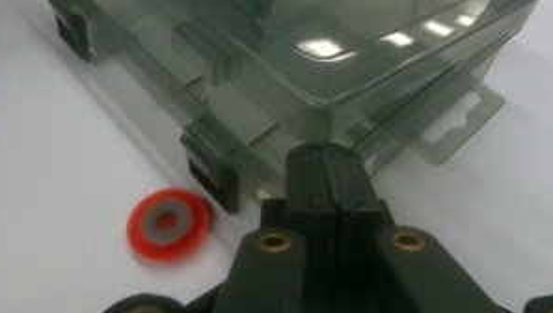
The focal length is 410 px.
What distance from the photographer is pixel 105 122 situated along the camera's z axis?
7.33 inches

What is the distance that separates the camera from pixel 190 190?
0.542 feet

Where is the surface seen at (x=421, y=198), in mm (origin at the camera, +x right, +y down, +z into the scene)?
(58, 17, 161)

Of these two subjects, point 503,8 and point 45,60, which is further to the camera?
point 45,60

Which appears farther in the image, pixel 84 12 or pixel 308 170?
pixel 84 12

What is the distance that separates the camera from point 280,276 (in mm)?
62

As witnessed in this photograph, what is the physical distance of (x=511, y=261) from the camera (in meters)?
0.146

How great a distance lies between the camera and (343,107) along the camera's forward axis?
9.5 centimetres

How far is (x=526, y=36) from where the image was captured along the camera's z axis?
0.214 meters

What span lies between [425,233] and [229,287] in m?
0.036

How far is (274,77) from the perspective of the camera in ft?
0.329

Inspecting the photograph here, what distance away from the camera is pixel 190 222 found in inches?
5.89

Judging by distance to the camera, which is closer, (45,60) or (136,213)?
(136,213)

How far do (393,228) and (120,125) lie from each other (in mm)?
147

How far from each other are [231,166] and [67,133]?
101 millimetres

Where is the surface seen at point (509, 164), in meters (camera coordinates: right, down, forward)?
(0.099, 0.004, 0.169)

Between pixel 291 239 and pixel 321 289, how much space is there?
15 mm
